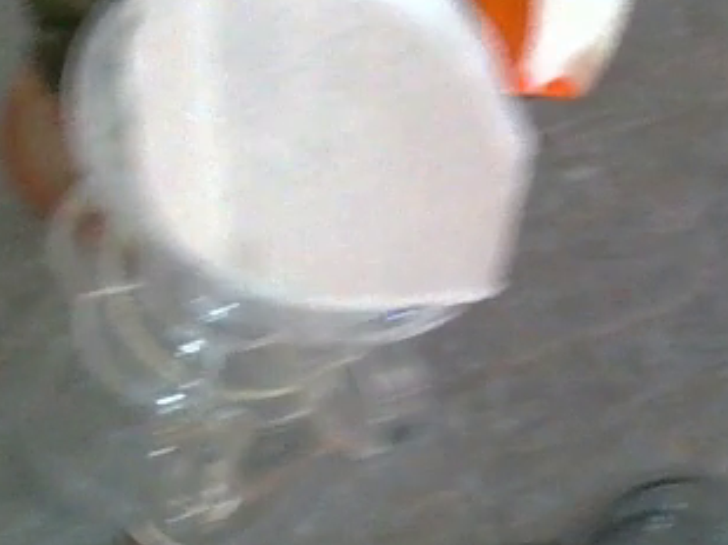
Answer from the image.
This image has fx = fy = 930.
Is the surface at <496, 135> less than 20 inches from the camera? Return a boolean.
true

Which one is deeper in the image, the surface at <355, 311> or the surface at <715, 421>?
The more distant is the surface at <715, 421>.

In the actual world, the surface at <715, 421> is how far from the surface at <355, 311>? [inches] No need to be exact.
About 14 inches.

Could you estimate how far the surface at <170, 76> is from the camera? [inches] No need to be exact.
Roughly 7 inches.

From where this photo was taken, how far away is the surface at <520, 341>? [inches] No need to be exact.
Maybe 18 inches.

Estimate depth: the surface at <416, 393>. [inches] No need to be exact.
About 16 inches from the camera.

I want to know how far the surface at <541, 471> is from the camera. [inches] No need to be exact.
Roughly 17 inches from the viewpoint.

